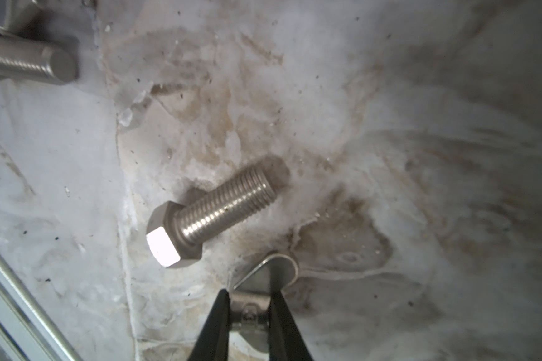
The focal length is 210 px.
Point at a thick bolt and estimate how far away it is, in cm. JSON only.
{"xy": [180, 227], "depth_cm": 8.1}
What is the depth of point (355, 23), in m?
0.071
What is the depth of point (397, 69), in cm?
7.1
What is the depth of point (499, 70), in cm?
6.5
